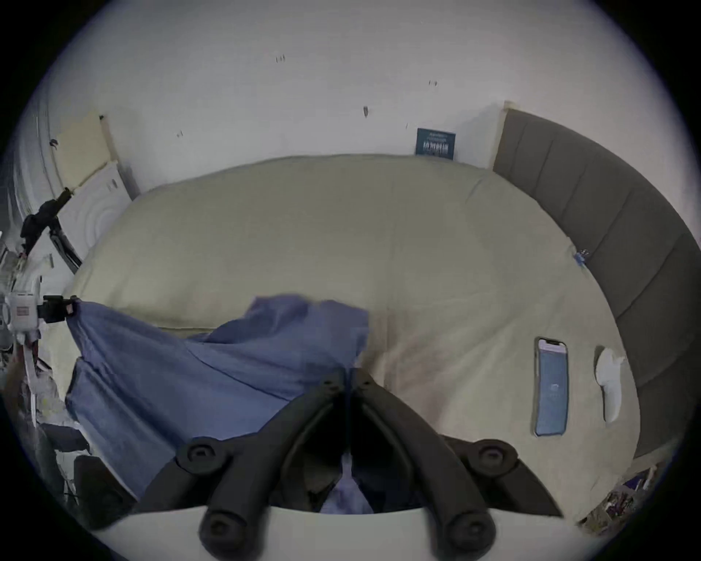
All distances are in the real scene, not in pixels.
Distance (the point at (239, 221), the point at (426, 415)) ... 0.510 m.
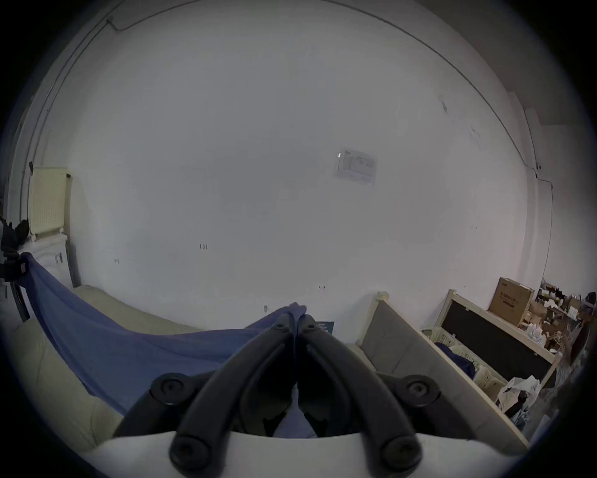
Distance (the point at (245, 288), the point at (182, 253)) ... 0.361 m.
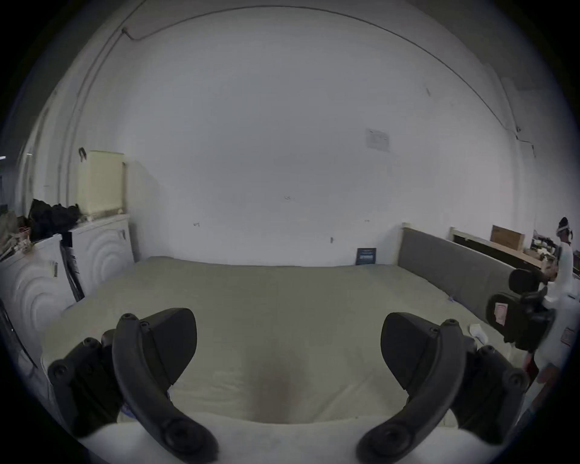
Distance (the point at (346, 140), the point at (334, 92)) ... 0.400 m.
